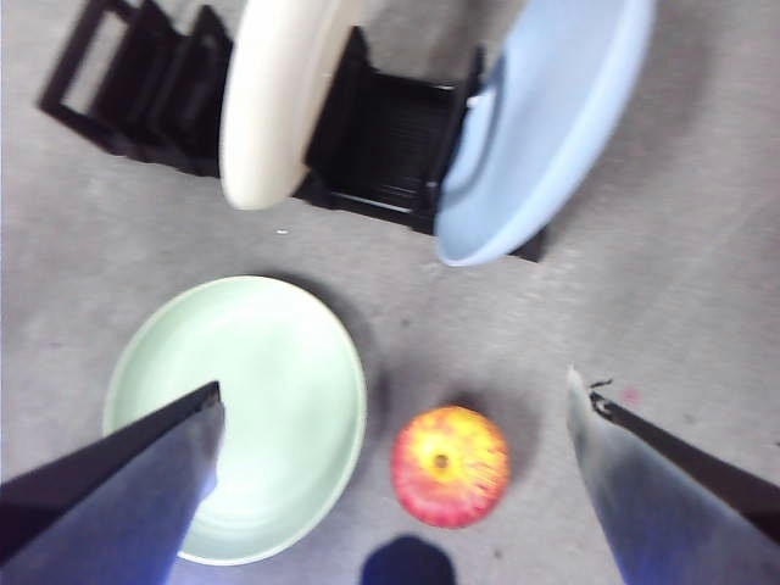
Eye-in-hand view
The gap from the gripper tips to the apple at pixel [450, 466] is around 0.20 m.
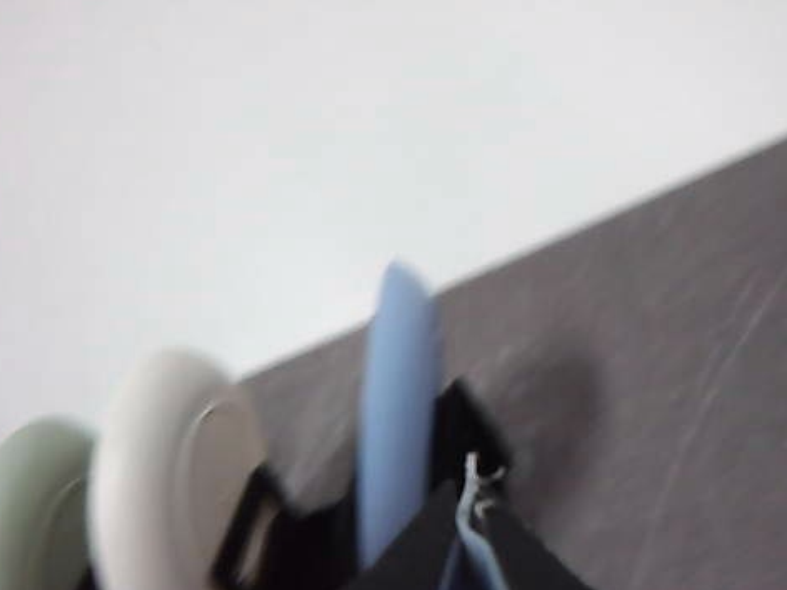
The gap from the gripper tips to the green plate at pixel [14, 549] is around 0.43 m.
